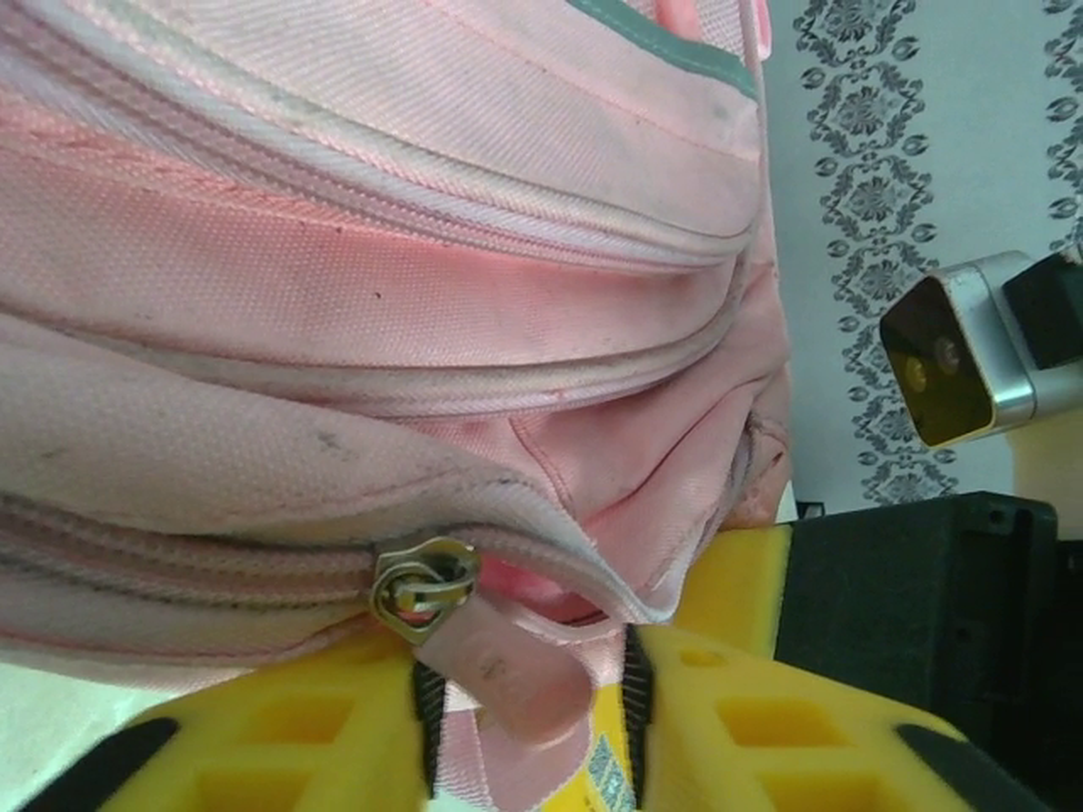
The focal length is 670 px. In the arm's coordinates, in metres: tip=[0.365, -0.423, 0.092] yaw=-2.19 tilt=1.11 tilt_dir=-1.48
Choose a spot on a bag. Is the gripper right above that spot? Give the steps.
Bag: at (393, 312)
Going straight down, the gripper lands at: (532, 654)
Offset right in the picture ≈ -0.017 m
Offset up in the picture ≈ 0.048 m
Picture right, in the arm's axes = (cos(yaw), sin(yaw)) = (cos(-2.19), sin(-2.19)) = (-0.580, -0.814)
Picture up, in the arm's axes = (-sin(yaw), cos(yaw)) = (0.814, -0.580)
Move = offset right * picture right + offset up * picture up = -0.017 * (-0.580, -0.814) + 0.048 * (0.814, -0.580) = (0.049, -0.014) m
Goal = tip + move = (0.365, -0.423) + (0.049, -0.014) = (0.414, -0.437) m
Distance to move = sqrt(0.049^2 + (-0.014)^2) = 0.051 m
Lined up (within 0.02 m)? 0.051 >= 0.02, so no
